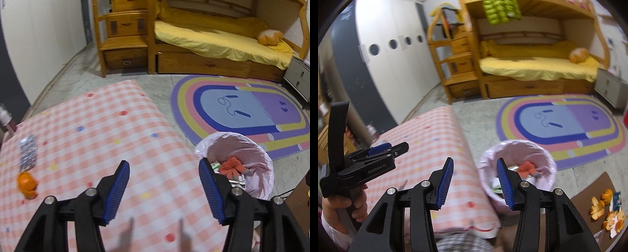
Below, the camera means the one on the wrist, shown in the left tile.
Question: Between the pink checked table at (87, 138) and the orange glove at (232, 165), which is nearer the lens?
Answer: pink checked table

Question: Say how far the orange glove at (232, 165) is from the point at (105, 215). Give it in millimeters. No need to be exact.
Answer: 536

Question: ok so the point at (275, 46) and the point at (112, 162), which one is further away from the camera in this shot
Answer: point at (275, 46)

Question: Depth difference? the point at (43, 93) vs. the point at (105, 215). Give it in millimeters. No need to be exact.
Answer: 1053

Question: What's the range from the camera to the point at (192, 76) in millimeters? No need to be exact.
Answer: 1254

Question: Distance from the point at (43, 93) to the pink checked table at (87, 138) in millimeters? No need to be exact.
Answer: 1323

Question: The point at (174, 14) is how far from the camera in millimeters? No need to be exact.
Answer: 1629

